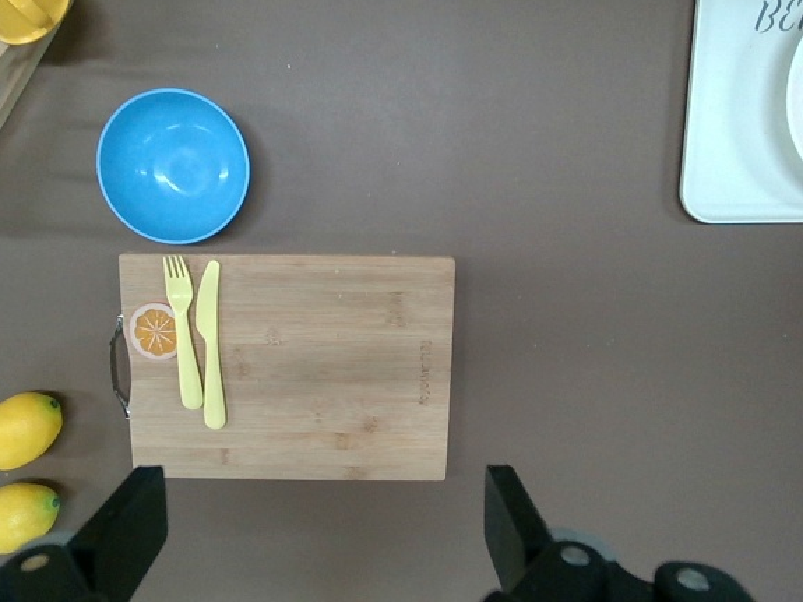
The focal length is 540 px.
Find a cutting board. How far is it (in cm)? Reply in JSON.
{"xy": [335, 342], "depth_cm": 54.0}
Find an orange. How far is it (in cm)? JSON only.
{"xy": [152, 326], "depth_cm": 53.3}
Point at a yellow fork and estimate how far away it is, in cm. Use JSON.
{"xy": [178, 280], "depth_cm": 52.4}
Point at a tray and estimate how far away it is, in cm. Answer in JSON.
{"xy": [742, 162], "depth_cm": 52.3}
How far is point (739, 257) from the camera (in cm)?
54.0
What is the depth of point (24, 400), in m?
0.53
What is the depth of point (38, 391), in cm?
55.9
